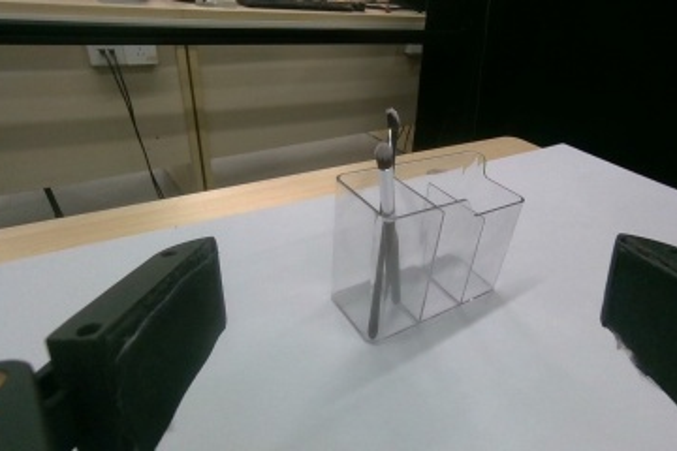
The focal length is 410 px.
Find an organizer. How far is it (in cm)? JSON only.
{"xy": [442, 239], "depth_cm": 25.7}
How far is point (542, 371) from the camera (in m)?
0.271
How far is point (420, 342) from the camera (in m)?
0.281
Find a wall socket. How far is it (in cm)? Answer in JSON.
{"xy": [132, 55], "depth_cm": 115.0}
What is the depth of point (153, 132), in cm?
129.9
